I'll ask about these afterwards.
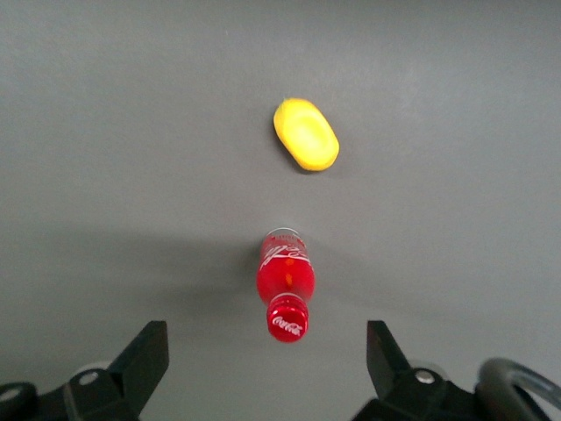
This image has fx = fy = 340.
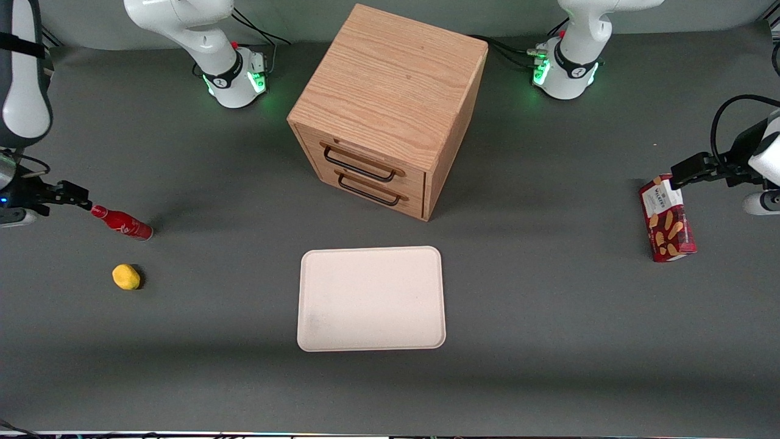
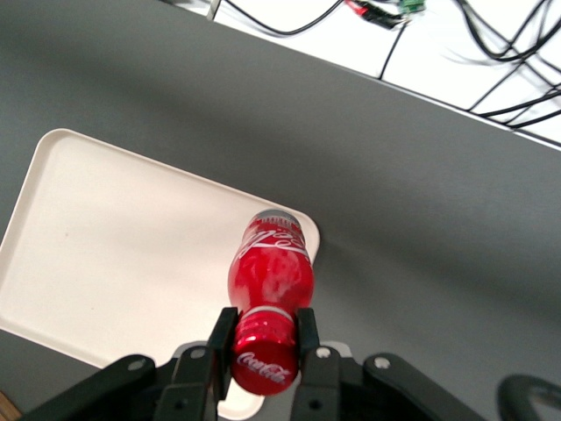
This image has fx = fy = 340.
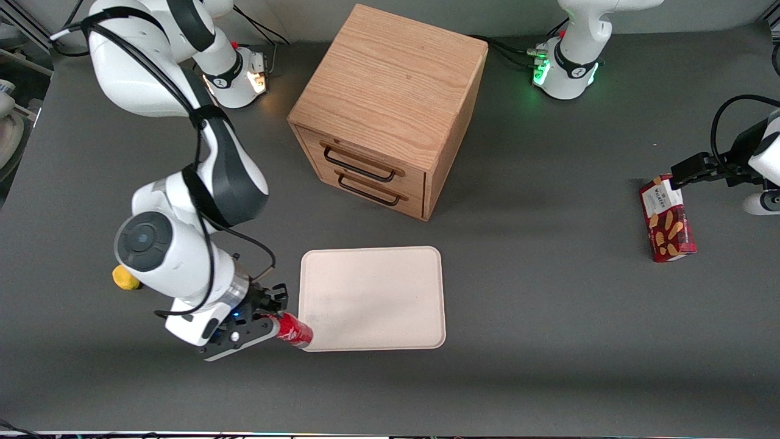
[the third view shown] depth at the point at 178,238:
42.7 centimetres
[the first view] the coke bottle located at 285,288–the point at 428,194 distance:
23.7 centimetres
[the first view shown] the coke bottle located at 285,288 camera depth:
25.6 centimetres
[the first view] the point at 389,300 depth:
41.8 centimetres
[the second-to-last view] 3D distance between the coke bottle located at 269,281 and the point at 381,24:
39.9 centimetres
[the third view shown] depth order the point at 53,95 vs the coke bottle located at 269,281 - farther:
The point at 53,95
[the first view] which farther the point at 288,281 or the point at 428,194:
The point at 428,194
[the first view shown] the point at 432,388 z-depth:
8.9 centimetres
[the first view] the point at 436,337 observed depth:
42.9 centimetres
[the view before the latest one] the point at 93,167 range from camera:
43.4 centimetres
